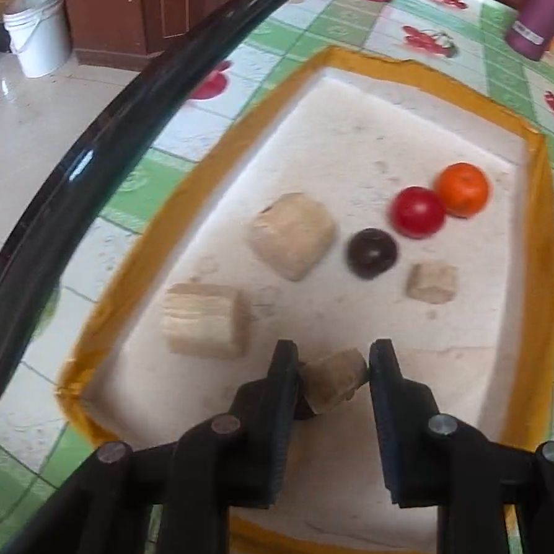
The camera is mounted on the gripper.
Question: width of the dark round fruit at [373, 250], in centimetres? Roughly is fine. Say it as you would aloud.
Answer: Three centimetres.

Question: Identify the one closer to the camera: the yellow-rimmed tray at [356, 127] or the orange at [462, 188].
Answer: The orange.

Question: What's the z-distance of the tomato at [417, 214] from the camera, in centimetres? Roughly is fine. Say it as you would aloud.
Answer: Twenty-one centimetres.

